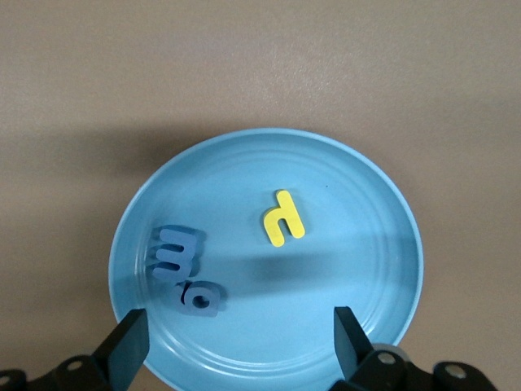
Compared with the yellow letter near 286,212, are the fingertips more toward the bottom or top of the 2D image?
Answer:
Bottom
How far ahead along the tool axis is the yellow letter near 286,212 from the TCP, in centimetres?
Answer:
4.3 centimetres
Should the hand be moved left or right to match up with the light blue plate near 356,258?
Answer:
Right
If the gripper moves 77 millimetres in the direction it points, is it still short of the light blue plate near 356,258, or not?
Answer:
Nope
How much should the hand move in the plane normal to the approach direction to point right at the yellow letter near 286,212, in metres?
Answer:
Right: 0.027 metres and up: 0.045 metres
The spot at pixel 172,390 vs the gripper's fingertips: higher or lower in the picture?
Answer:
Lower
